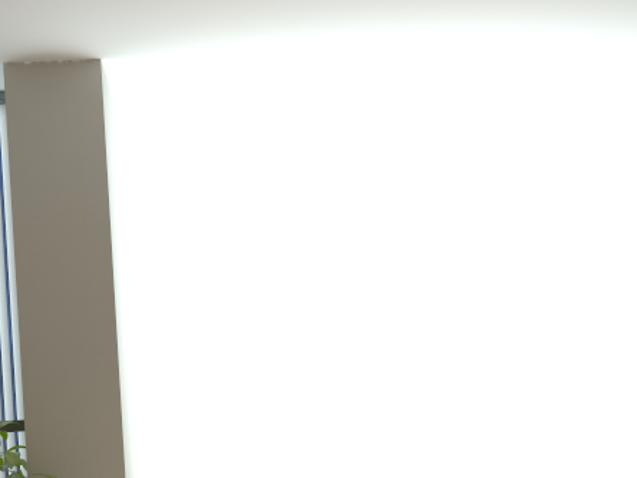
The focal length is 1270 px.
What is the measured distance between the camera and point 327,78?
901 centimetres

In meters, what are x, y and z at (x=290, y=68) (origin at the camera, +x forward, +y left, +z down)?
(8.61, 0.19, -1.14)

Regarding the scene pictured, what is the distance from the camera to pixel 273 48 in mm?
8003

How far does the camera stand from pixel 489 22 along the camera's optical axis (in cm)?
769

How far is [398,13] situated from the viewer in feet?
24.1

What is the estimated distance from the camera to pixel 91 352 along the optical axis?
25.7ft

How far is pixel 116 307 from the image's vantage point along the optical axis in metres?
8.03

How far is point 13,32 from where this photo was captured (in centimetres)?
724

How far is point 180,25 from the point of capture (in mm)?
7308

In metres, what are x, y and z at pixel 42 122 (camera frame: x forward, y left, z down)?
(7.94, 1.72, -0.72)

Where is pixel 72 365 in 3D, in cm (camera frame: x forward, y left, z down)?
(783, 153, 79)

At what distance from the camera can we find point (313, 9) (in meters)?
7.15
